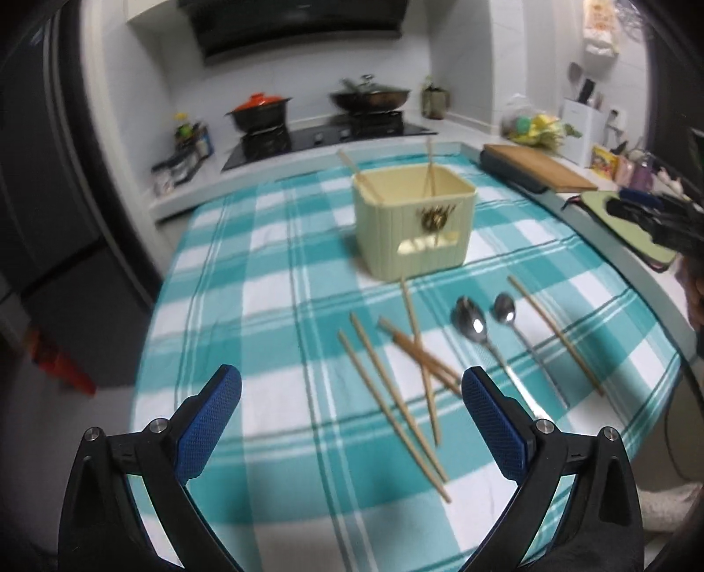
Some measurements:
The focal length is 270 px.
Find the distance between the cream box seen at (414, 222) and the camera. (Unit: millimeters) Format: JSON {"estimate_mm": 327}
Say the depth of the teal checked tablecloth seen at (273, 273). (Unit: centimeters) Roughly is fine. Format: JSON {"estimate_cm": 43}
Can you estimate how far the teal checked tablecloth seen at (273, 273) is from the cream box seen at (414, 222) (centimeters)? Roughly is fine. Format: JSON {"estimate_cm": 24}
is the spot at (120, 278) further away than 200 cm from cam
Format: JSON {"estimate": false}
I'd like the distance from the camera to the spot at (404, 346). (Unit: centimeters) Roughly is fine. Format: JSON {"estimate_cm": 30}
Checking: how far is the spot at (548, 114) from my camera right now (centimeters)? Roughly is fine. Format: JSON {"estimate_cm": 62}
